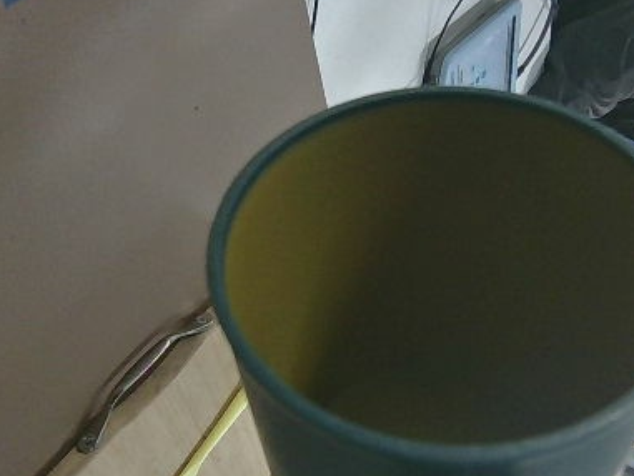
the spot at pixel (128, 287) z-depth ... 49 cm
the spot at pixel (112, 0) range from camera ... 40 cm
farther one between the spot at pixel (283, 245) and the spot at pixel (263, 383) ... The spot at pixel (283, 245)
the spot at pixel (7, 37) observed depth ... 36 cm
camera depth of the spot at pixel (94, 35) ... 40 cm
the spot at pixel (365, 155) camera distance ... 14 cm
